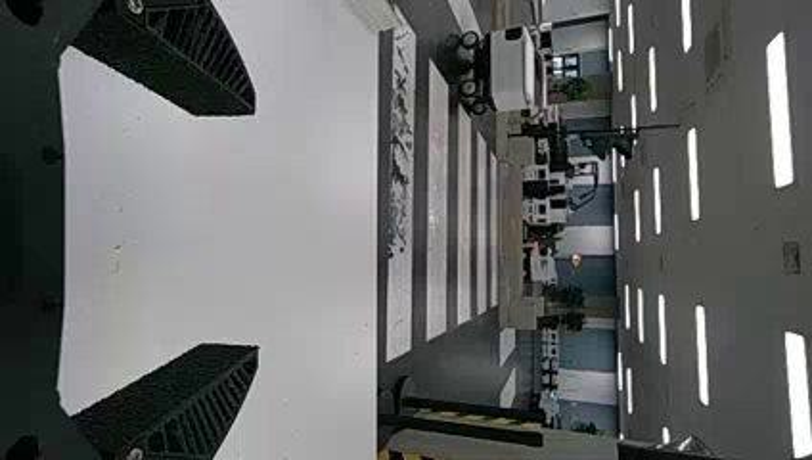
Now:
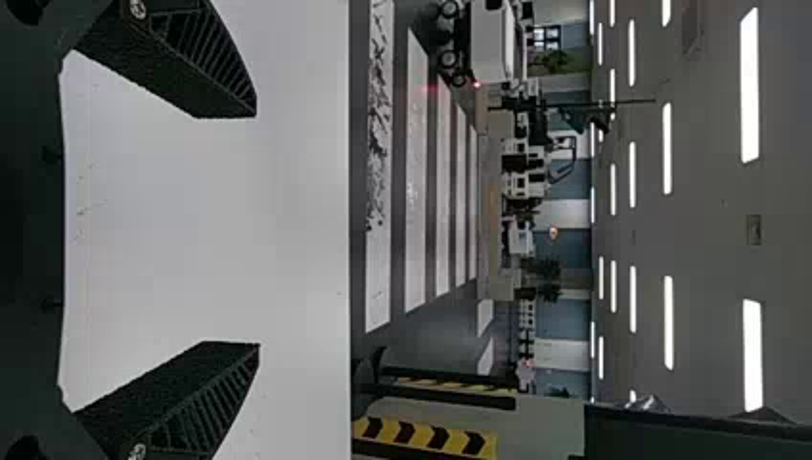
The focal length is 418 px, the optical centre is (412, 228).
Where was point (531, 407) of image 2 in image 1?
[559, 444]
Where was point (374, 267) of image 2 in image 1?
[395, 294]
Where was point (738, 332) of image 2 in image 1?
[780, 367]
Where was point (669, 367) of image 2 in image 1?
[704, 403]
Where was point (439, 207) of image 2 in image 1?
[460, 234]
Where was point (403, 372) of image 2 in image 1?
[424, 403]
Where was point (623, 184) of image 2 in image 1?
[647, 210]
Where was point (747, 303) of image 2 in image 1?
[789, 336]
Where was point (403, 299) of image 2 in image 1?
[424, 328]
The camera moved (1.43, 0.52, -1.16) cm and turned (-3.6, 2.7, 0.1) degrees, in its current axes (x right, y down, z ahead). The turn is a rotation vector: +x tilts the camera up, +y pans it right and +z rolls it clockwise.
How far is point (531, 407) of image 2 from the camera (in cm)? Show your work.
Same point in image 1: (559, 444)
Lens distortion: small
With the camera's turn undone = (559, 444) rotated by (3.6, -2.7, -0.1) degrees = (534, 409)
Shift in x = 534 - 531 = 3 px, too small to triangulate
Estimated depth ≈ 262.9 cm
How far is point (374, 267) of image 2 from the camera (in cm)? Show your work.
Same point in image 1: (395, 294)
Lens distortion: small
With the camera's turn undone = (395, 294) rotated by (3.6, -2.7, -0.1) degrees = (376, 268)
Shift in x = 376 - 374 = 2 px, too small to triangulate
Estimated depth ≈ 265.7 cm
